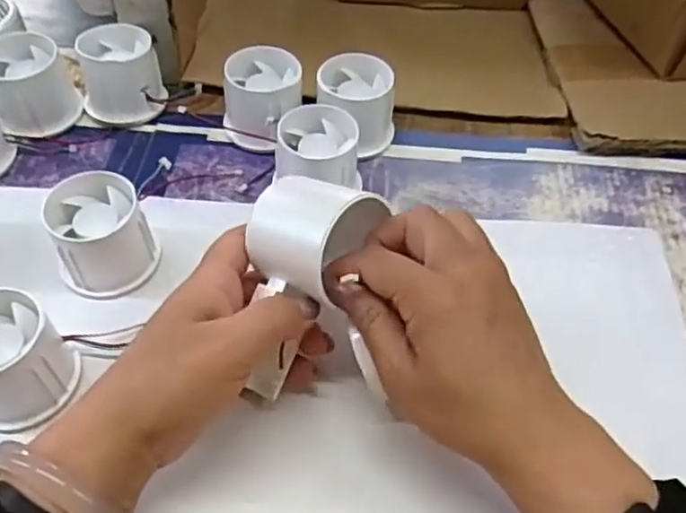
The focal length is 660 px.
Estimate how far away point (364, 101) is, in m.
0.43
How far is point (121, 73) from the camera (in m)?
0.44
